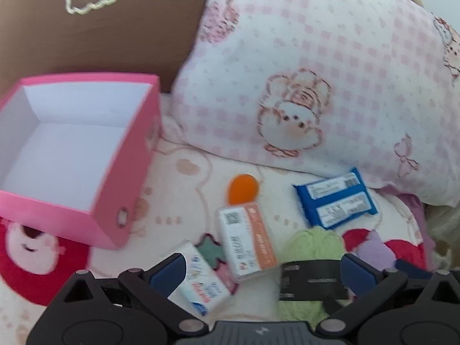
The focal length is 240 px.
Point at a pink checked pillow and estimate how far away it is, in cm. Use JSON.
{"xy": [319, 88], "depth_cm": 32.0}
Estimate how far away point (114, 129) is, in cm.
33.4
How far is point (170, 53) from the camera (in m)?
0.323
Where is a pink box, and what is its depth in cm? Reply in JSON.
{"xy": [79, 137], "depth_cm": 30.9}
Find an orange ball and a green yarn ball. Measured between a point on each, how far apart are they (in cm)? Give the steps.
Orange ball: pixel (244, 187), depth ≈ 30.9 cm
Green yarn ball: pixel (316, 242), depth ≈ 24.9 cm
Gap in the image plane ≈ 10.0 cm
Depth gap = 30.9 − 24.9 = 6.0 cm
Total distance = √(gap in the image plane² + depth gap²) = √(10.0² + 6.0²) = 11.7 cm
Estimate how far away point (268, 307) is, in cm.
26.4
